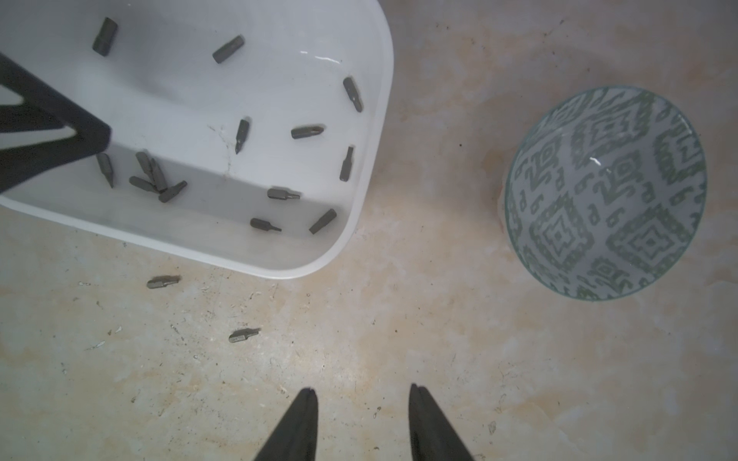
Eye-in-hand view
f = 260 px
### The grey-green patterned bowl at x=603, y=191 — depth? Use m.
approximately 0.194 m

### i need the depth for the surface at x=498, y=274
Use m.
approximately 0.218 m

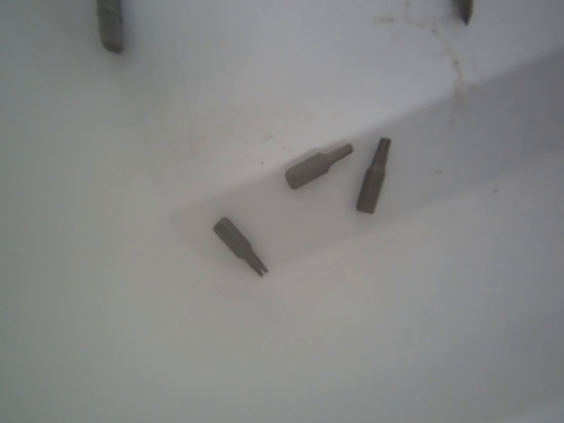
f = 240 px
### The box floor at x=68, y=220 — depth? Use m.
approximately 0.086 m

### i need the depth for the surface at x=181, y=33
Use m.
approximately 0.082 m

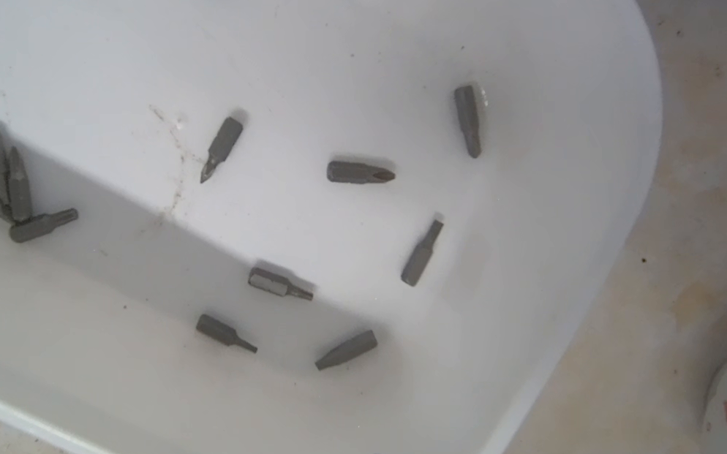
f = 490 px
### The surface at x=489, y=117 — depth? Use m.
approximately 0.193 m

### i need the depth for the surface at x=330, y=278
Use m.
approximately 0.194 m

